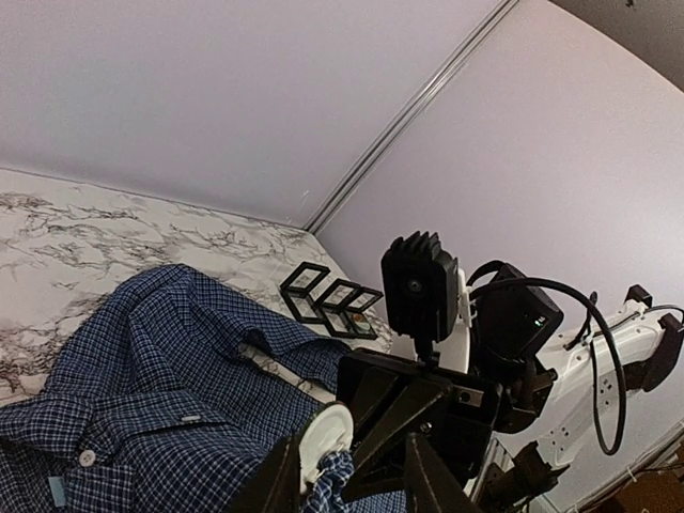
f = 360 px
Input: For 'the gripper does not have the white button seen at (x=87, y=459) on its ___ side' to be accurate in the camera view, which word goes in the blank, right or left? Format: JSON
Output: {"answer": "right"}
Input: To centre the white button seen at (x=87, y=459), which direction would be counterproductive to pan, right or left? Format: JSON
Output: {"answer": "right"}
